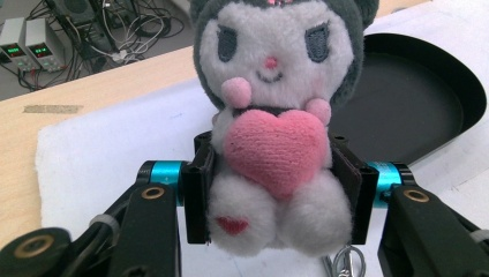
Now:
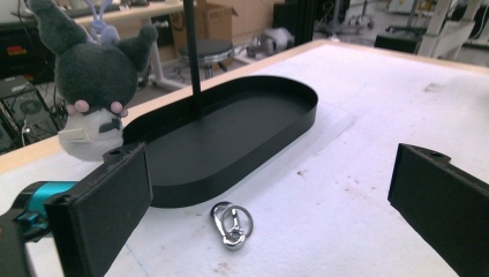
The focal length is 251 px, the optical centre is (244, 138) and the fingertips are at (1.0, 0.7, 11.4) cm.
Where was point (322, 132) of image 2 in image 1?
[470, 152]
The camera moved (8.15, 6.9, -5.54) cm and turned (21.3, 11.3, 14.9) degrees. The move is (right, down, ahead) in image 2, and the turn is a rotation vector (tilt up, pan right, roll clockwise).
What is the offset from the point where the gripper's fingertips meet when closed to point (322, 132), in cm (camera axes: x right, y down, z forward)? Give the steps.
Same point in image 1: (470, 152)
Lens distortion: small
With the camera's turn undone = (470, 152) rotated by (-21.3, -11.3, -14.9) degrees = (409, 192)
Parallax in x = 409 - 322 = 87 px
Pixels from centre = 409 - 244 = 165 px
Depth = (focal length * move right - pixels from centre * move ahead) / parallax = (251 * 8.15 - 165 * (-5.54)) / 87 = (2045.65 - (-914.1)) / 87 = 2959.75 / 87 = 34.0 cm
Right of the camera = (x - centre x) * depth / focal length = (322 - 244) * 34.0 / 251 = 10.6 cm
Down from the camera = (y - centre y) * depth / focal length = (132 - 138) * 34.0 / 251 = -0.8 cm
From the fingertips = (right, down, depth) - fingertips = (10.6, -0.8, 34.0) - (1.0, 0.7, 11.4) = (9.6, -1.5, 22.6) cm
Is that point where the fingertips would close? no
